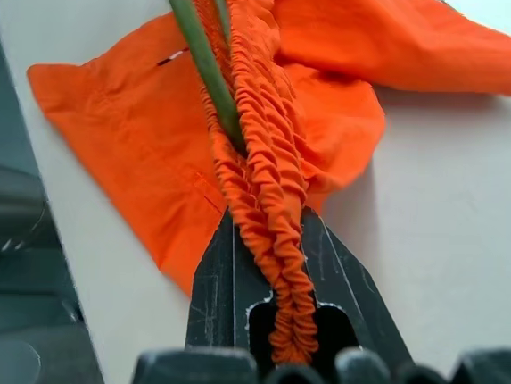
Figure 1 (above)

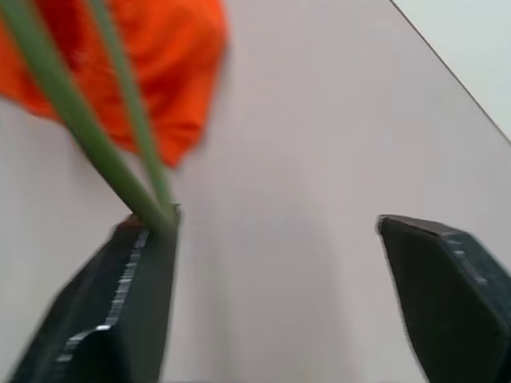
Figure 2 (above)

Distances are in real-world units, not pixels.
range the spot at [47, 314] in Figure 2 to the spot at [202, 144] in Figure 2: 6.9 inches.
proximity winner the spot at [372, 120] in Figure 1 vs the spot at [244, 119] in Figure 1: The spot at [244, 119] in Figure 1.
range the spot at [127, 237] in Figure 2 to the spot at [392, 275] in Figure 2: 2.5 inches.
